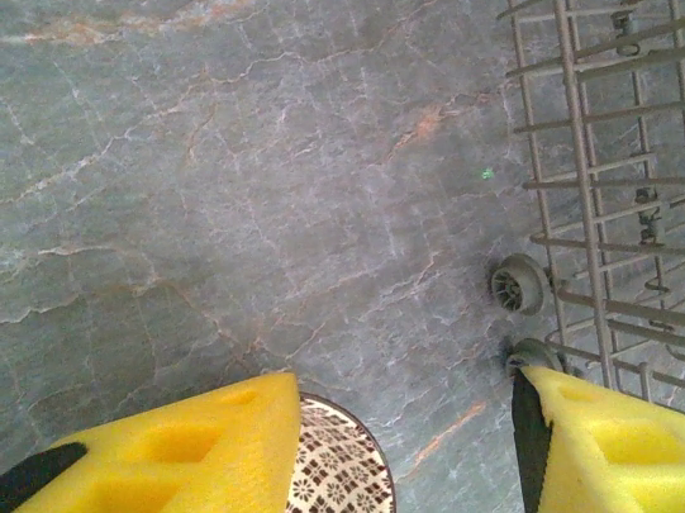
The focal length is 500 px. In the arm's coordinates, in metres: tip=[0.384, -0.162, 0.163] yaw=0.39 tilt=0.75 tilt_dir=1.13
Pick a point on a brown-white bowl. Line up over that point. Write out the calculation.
Brown-white bowl: pixel (336, 469)
Spot straight below the gripper: (217, 299)
Offset right in the image ≈ 0.037 m
Offset up in the image ≈ -0.069 m
Image right, in the arm's axes = (cos(yaw), sin(yaw)) = (cos(0.39), sin(0.39)) = (0.925, 0.380)
Image up, in the arm's axes = (-sin(yaw), cos(yaw)) = (-0.380, 0.925)
Move = offset right * image right + offset up * image up = 0.037 * (0.925, 0.380) + (-0.069) * (-0.380, 0.925) = (0.060, -0.050) m
Goal = tip + move = (0.384, -0.162) + (0.060, -0.050) = (0.444, -0.212) m
Length of the move = sqrt(0.060^2 + (-0.050)^2) = 0.078 m
Lined up before moving (within 0.02 m)? 0.078 >= 0.02, so no
